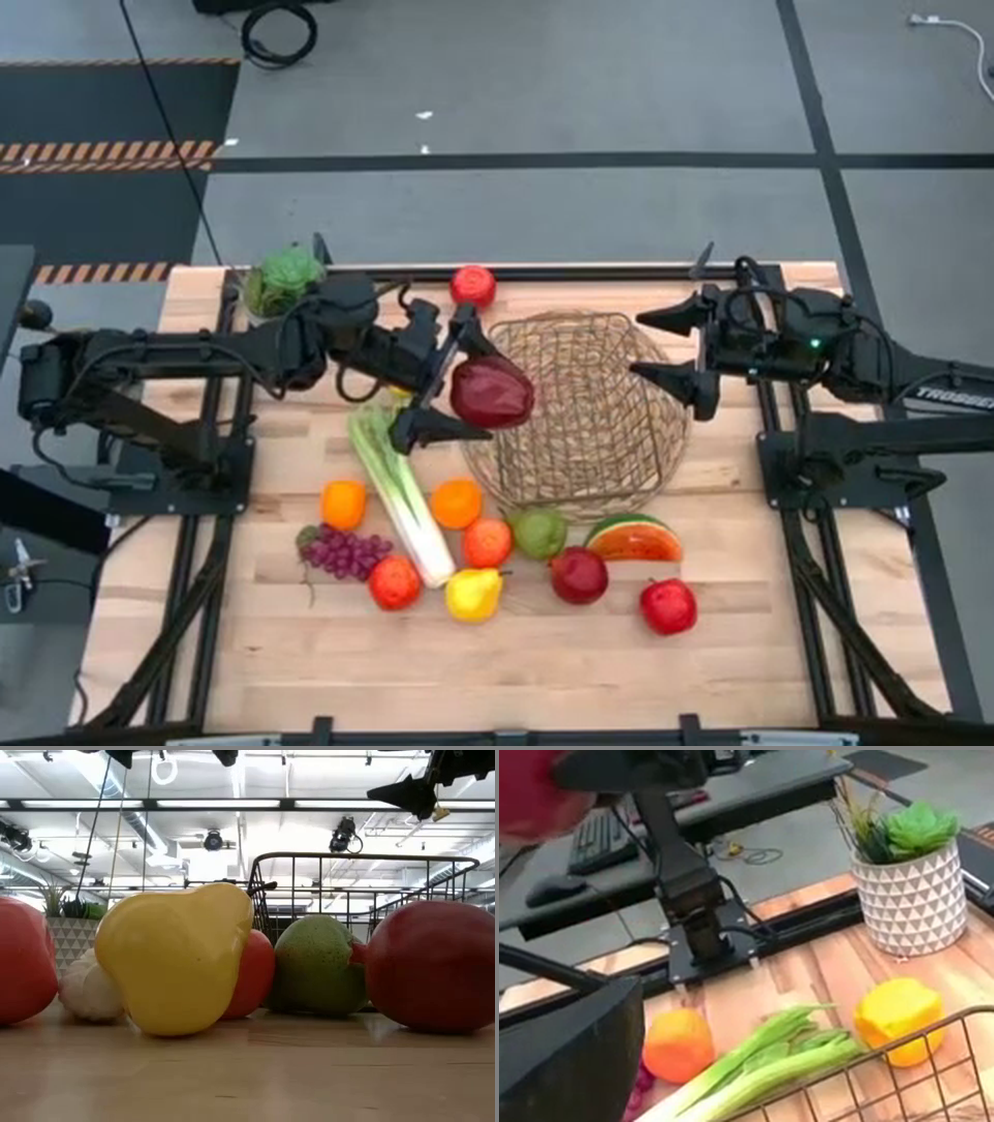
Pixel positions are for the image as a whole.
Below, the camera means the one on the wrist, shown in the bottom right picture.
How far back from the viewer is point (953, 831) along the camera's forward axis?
0.591m

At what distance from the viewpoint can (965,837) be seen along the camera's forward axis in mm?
2786

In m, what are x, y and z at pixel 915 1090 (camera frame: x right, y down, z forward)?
(0.152, 0.137, 0.472)

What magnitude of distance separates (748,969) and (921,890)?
0.856ft

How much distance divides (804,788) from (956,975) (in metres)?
0.549

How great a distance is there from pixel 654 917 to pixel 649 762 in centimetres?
78.7

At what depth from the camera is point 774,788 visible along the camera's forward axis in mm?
1007

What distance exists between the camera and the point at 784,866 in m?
3.218

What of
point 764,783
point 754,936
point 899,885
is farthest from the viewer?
point 764,783

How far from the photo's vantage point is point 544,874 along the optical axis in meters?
1.175

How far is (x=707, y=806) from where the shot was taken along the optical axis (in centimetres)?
101.3

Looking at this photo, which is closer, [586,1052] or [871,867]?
[586,1052]

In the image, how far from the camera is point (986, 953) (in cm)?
60.2

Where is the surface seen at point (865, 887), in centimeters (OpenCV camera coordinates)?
(14.6, -6.0, 64.0)

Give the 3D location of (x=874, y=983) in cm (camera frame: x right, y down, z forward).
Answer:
(15.2, 5.5, 62.3)

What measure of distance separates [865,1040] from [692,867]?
322 millimetres

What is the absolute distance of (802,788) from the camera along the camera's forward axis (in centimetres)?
100.8

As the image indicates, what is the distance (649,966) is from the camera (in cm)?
79.4

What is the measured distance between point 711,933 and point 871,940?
218 millimetres

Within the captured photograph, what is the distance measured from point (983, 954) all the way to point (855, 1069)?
219 mm

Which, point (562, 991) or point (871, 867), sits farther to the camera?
point (562, 991)

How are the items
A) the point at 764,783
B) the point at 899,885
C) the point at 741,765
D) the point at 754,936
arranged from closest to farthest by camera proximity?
the point at 741,765 < the point at 899,885 < the point at 754,936 < the point at 764,783

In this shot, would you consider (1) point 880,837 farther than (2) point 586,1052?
Yes
